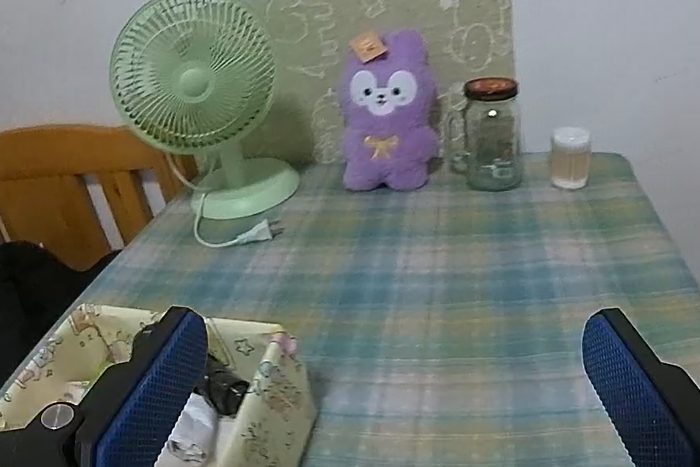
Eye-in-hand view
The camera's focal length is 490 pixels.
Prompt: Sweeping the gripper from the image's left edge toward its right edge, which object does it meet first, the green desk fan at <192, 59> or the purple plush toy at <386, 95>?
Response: The green desk fan.

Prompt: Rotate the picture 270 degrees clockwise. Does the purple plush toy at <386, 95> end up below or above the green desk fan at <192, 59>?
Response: Above.

